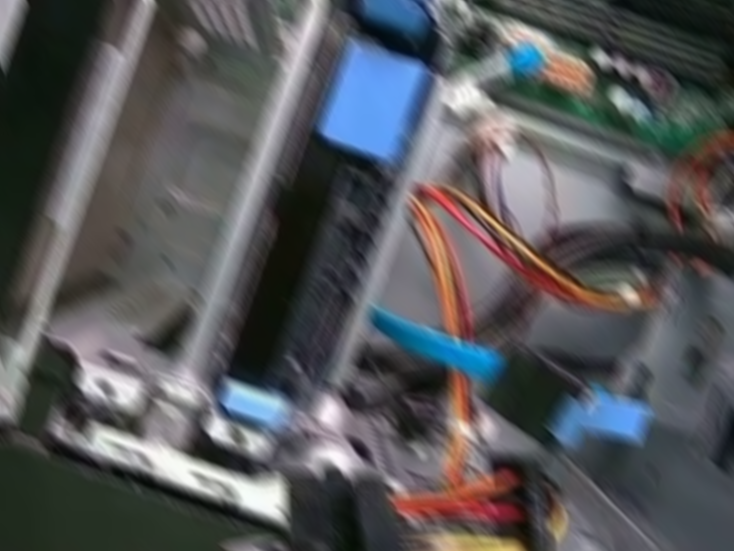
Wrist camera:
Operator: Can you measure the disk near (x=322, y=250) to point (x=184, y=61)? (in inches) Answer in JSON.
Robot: {"value_in": 7.0}
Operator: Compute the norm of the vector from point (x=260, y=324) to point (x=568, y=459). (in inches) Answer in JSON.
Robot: {"value_in": 8.6}
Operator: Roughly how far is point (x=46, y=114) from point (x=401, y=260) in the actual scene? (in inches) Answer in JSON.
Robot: {"value_in": 8.0}
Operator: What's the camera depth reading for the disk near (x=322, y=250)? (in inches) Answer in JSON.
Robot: {"value_in": 7.7}
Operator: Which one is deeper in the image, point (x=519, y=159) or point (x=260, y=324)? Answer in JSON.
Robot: {"value": "point (x=519, y=159)"}
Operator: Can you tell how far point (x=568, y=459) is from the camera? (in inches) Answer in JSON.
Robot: {"value_in": 14.3}
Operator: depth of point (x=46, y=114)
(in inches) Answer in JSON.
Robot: {"value_in": 6.5}
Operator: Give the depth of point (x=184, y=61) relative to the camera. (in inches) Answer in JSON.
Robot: {"value_in": 13.0}
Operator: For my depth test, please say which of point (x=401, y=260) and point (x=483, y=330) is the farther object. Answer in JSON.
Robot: {"value": "point (x=401, y=260)"}
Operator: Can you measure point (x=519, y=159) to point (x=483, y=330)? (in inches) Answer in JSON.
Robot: {"value_in": 3.8}
